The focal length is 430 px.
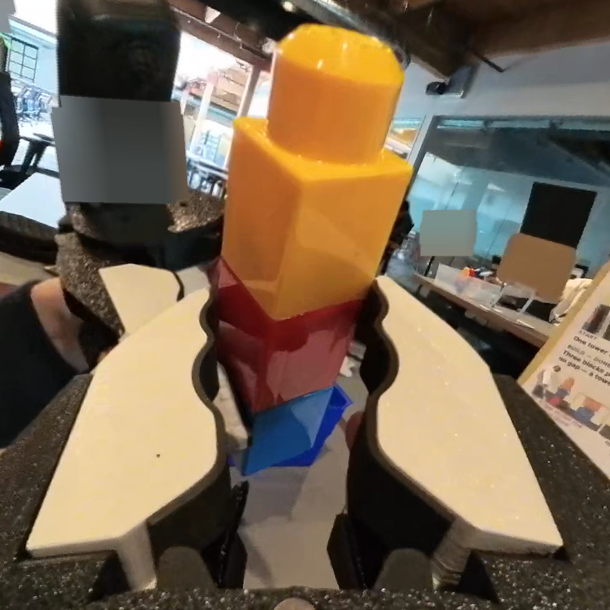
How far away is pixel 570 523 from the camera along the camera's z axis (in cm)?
6.2

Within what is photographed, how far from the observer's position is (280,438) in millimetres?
142

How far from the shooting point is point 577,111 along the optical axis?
13.949 feet

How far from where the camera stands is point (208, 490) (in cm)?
6.6

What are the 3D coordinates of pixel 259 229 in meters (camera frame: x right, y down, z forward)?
(-0.011, -0.017, 0.100)

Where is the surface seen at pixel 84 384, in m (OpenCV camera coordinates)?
(-0.045, 0.016, 0.086)

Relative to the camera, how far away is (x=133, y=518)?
0.199 ft

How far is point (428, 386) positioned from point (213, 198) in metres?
0.175

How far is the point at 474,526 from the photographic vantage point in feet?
0.199

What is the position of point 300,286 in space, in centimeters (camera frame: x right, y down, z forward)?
(-0.1, -0.4, 10.3)

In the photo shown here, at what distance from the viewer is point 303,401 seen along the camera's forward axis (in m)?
0.136

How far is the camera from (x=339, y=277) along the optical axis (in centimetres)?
10.8

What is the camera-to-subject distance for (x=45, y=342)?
24.0cm

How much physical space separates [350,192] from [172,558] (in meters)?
0.073
